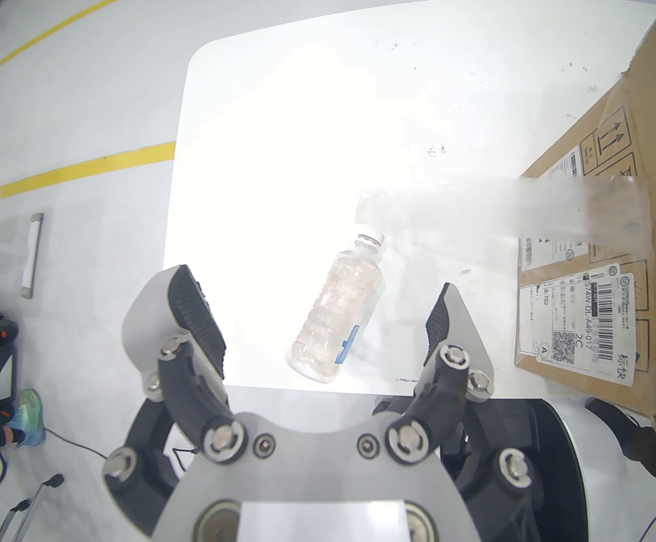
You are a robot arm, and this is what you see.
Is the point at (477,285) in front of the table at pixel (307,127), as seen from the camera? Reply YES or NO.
YES.
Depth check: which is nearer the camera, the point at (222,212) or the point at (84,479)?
The point at (222,212).
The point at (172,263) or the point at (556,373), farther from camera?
The point at (172,263).
